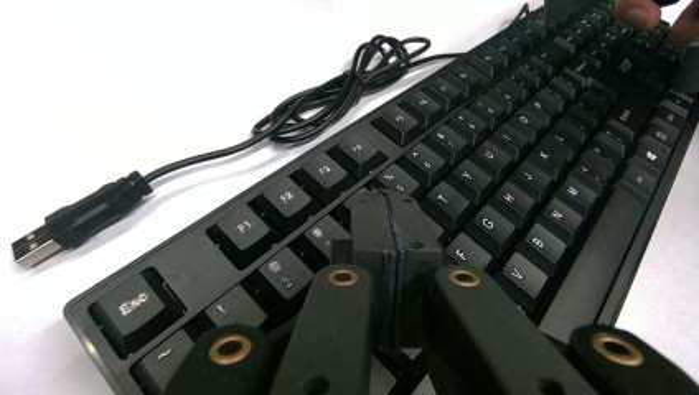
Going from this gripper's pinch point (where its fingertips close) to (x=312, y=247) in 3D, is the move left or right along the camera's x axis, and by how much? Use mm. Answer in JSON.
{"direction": "left", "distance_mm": 22}

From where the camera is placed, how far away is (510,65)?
0.216 metres

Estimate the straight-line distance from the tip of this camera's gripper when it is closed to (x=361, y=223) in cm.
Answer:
2.4

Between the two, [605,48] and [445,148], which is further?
[605,48]

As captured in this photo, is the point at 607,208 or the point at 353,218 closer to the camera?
the point at 353,218

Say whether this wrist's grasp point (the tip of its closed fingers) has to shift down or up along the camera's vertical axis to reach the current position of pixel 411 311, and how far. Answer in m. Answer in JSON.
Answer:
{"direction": "down", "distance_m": 0.019}

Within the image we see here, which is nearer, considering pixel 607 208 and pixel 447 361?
pixel 447 361

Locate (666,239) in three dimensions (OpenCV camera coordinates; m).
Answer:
(0.154, 0.020, 0.173)

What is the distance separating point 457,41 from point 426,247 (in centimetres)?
22.1

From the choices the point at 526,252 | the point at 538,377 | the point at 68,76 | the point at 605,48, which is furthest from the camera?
the point at 605,48

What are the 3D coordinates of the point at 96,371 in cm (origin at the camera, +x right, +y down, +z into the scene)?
(-7.7, 5.3, 10.8)

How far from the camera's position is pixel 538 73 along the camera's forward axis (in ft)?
0.689

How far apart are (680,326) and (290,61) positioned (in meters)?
0.228

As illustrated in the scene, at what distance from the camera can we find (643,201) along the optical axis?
16.4cm

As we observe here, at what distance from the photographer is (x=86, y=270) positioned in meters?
0.124

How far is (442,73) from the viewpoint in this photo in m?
0.199

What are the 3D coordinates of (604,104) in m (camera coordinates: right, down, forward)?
(0.146, -0.054, 0.204)

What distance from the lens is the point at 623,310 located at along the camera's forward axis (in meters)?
0.147

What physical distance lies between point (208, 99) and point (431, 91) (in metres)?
0.115

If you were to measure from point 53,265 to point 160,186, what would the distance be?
4.5 centimetres

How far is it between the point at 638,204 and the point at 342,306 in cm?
16.7

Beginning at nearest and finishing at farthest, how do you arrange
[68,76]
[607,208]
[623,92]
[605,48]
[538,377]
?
[538,377], [607,208], [68,76], [623,92], [605,48]

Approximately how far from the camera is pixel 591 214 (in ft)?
0.518

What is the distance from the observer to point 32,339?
0.360ft

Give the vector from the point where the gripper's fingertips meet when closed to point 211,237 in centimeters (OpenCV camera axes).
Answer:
(-5.6, 0.6, 0.7)

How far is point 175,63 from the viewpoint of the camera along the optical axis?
0.197 metres

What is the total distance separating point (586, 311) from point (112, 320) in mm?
151
